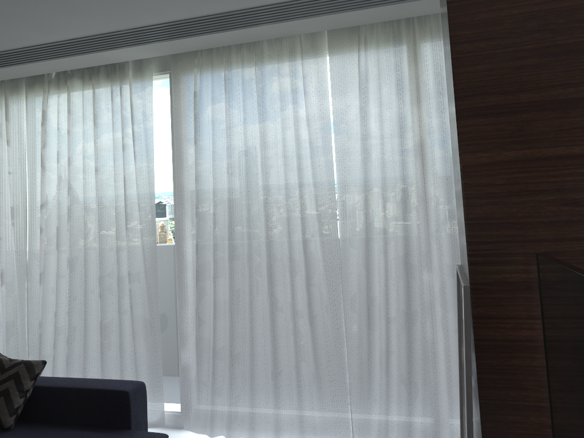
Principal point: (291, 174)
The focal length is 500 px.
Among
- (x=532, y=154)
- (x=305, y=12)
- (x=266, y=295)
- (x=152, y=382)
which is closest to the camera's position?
(x=532, y=154)

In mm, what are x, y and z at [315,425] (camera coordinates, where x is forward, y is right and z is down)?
(3088, 145, 1539)

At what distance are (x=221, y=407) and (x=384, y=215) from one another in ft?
5.37

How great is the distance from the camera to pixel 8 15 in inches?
106

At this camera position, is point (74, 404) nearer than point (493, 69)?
No

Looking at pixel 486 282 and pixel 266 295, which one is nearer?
pixel 486 282

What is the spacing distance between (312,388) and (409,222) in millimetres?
1190

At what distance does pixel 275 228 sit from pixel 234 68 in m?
1.11

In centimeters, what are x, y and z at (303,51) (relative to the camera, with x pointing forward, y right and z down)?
(321, 7, -78)

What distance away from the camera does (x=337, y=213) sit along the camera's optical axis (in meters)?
3.34

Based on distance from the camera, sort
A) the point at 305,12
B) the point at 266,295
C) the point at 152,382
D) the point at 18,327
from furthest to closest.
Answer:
1. the point at 18,327
2. the point at 152,382
3. the point at 266,295
4. the point at 305,12

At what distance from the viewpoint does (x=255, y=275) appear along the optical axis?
10.6 feet

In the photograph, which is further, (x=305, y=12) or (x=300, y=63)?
(x=300, y=63)

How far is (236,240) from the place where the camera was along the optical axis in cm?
328

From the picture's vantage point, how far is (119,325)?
11.6ft

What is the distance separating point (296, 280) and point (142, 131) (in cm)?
154

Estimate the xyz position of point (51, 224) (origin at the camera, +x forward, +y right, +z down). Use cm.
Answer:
(377, -180, 38)

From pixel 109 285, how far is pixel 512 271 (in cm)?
302

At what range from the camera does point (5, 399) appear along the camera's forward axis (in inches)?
110

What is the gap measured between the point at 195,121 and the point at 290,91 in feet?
2.20

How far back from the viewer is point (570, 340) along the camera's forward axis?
92 cm

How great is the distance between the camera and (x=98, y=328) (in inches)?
143

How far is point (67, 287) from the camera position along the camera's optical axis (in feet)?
11.9
